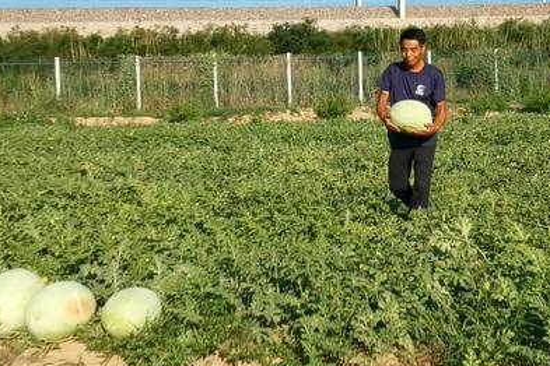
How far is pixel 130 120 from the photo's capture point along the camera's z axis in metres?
20.9

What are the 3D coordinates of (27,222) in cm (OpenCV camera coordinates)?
(-188, 30, 603)

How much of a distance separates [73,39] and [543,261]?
3714cm

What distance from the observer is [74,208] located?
7.08 m

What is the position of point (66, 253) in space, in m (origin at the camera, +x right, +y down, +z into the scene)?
(-1.39, 0.47, 5.33)

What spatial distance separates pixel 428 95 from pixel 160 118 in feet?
50.9

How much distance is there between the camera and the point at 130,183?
317 inches

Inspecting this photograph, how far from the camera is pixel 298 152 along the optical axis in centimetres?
1118

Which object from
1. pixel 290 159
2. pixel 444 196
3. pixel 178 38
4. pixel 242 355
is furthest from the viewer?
pixel 178 38

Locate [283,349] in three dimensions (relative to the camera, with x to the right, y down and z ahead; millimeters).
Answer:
(41, 834, 4047)

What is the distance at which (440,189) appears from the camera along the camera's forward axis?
7938 millimetres

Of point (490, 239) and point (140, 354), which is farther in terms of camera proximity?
point (490, 239)

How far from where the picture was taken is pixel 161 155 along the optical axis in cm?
1105

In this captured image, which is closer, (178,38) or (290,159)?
(290,159)

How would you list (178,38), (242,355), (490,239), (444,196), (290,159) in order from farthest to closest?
1. (178,38)
2. (290,159)
3. (444,196)
4. (490,239)
5. (242,355)

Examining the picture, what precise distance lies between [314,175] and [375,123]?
847cm

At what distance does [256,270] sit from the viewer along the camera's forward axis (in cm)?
471

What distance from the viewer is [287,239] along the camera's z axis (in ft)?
19.0

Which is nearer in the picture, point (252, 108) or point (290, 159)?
point (290, 159)

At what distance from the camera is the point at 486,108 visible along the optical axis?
21705 mm

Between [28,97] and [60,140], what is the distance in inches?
349

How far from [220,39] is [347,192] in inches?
1318

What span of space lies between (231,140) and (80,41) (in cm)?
2794
